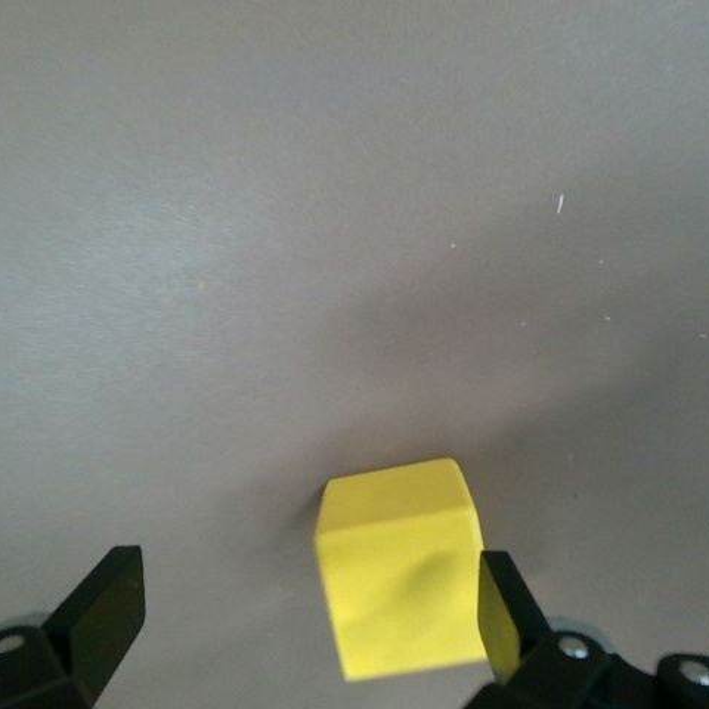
The gripper is lined up with the block once it moves 0.9 inches right and 0.2 inches up.
The gripper's remaining advance to be level with the block is 0.3 inches.
